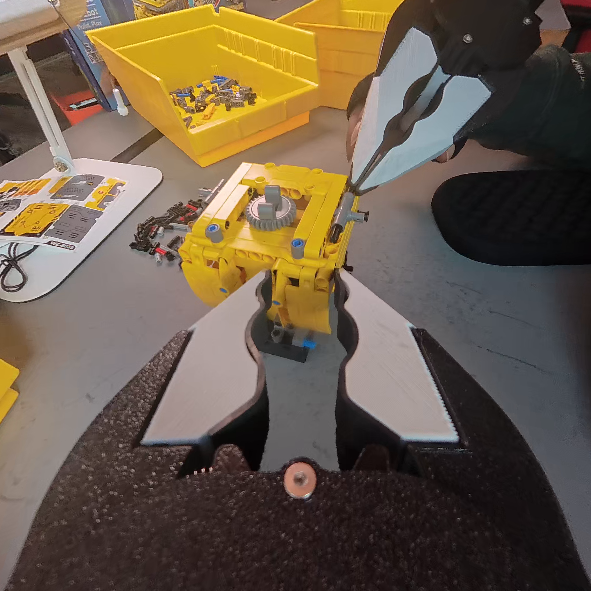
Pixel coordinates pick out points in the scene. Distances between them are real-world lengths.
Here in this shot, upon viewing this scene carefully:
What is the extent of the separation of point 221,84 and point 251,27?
11.8 cm

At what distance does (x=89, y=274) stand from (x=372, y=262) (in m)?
0.28

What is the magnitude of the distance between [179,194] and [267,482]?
1.225ft

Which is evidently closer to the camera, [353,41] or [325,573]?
[325,573]

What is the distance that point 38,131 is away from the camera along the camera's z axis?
210.4 centimetres

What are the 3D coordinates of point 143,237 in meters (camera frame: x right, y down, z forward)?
(-0.161, -0.061, 0.310)

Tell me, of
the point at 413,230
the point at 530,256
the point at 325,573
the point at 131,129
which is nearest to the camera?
the point at 325,573

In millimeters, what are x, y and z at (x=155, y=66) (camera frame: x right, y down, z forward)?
(-236, -390, 504)

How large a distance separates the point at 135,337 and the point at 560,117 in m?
0.43

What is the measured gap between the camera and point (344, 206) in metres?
0.16

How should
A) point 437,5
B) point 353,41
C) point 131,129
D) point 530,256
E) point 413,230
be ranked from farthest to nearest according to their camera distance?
point 131,129 → point 353,41 → point 413,230 → point 530,256 → point 437,5

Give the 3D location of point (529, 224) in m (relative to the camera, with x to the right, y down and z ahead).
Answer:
(0.217, -0.065, 0.251)

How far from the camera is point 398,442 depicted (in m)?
0.06

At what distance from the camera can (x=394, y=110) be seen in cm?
16.7

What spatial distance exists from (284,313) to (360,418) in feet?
0.35

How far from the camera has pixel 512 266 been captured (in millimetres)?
250

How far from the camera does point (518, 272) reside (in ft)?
0.81

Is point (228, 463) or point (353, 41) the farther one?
point (353, 41)

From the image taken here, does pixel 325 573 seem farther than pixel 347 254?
No

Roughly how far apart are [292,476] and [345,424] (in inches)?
1.09

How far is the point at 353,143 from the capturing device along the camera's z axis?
0.19 metres

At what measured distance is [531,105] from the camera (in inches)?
9.76

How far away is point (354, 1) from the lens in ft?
1.66
